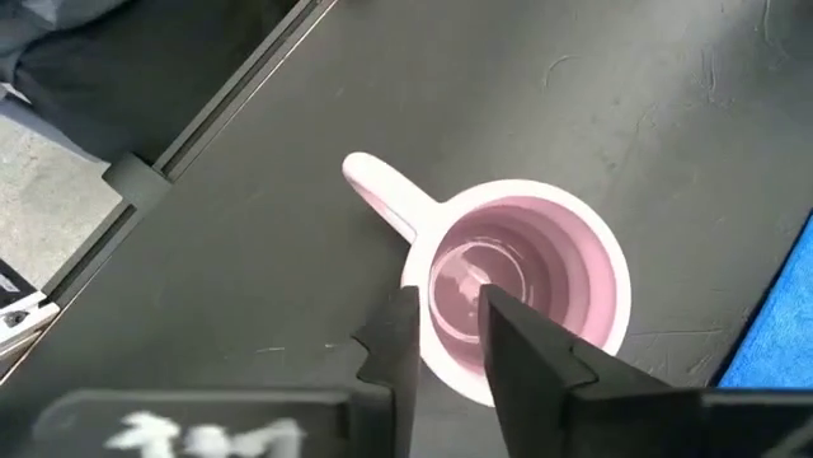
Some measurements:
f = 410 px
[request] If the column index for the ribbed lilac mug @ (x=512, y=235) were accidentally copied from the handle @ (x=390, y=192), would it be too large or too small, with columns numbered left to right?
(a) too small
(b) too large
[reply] (a)
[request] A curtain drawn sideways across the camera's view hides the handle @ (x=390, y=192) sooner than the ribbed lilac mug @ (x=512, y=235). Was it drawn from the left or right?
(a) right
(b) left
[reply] (b)
